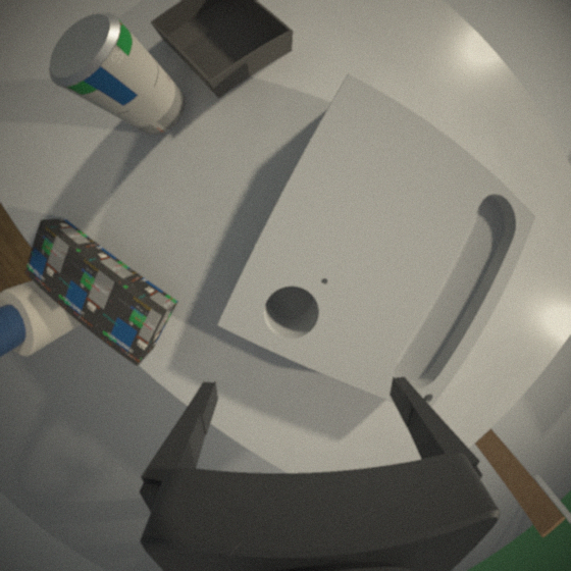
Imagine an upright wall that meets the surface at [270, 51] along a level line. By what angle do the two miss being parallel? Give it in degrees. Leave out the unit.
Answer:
0
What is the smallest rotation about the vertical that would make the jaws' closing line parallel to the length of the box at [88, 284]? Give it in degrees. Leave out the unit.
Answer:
35
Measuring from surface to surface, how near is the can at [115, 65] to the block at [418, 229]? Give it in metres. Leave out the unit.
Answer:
0.119
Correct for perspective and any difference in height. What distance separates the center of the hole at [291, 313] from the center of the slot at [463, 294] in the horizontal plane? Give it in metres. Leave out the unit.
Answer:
0.138
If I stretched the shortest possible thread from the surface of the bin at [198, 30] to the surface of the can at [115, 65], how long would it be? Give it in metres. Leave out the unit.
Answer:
0.022
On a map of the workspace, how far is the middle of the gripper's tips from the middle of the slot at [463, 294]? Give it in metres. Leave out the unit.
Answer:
0.136
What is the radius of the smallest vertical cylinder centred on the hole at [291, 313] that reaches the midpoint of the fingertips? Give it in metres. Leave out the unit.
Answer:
0.028
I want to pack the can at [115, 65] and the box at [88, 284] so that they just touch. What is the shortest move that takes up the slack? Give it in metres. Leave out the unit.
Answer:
0.119
